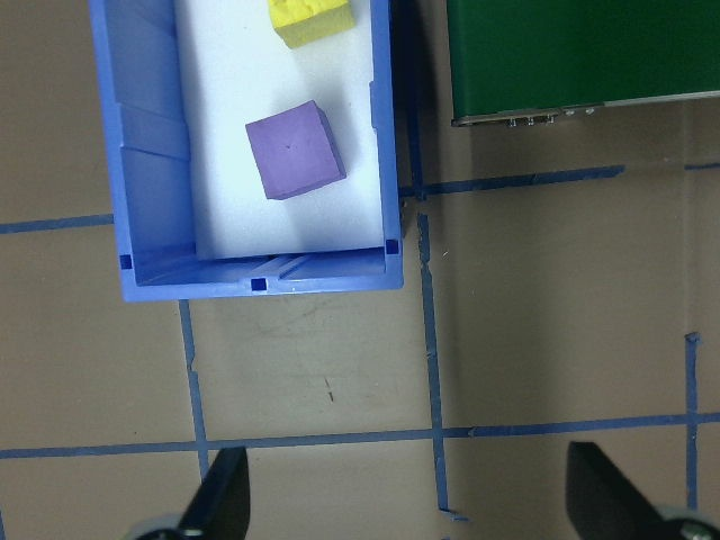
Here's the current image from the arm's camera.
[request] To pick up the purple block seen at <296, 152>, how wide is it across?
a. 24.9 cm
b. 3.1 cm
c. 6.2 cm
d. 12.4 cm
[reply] c.
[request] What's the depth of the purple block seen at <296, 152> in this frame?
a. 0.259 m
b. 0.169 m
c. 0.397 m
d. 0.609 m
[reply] c.
